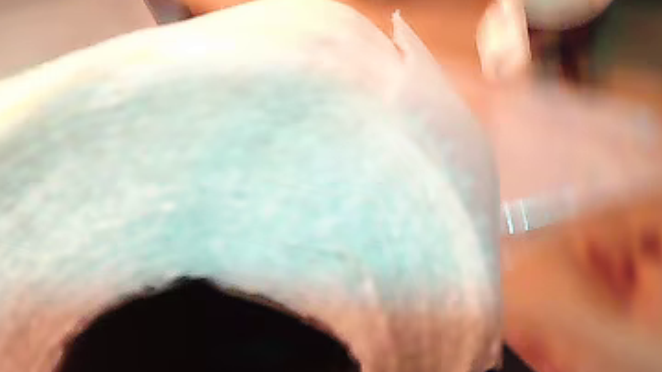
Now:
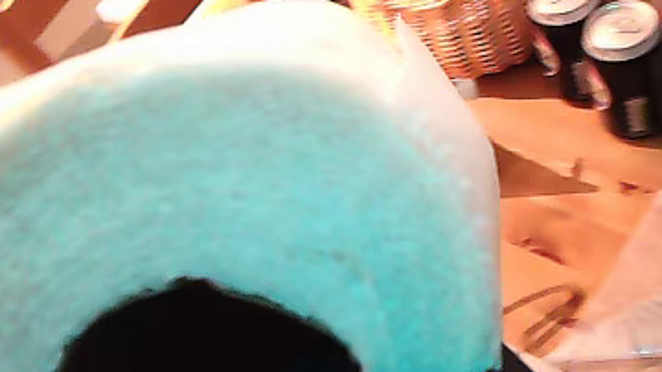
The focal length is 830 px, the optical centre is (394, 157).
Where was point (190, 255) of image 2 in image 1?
moved
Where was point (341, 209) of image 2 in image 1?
moved
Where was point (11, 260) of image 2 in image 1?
moved
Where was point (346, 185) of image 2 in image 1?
moved
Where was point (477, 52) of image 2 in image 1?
out of view
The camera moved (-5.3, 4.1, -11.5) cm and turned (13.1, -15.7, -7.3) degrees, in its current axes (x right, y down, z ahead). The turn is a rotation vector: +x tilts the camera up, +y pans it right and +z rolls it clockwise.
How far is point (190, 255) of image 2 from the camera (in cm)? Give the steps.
Match in image 1: it moved, so can't triangulate
Depth ≈ 9.5 cm
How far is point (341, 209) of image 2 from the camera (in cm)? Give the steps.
Match in image 1: it moved, so can't triangulate
Depth ≈ 9.5 cm
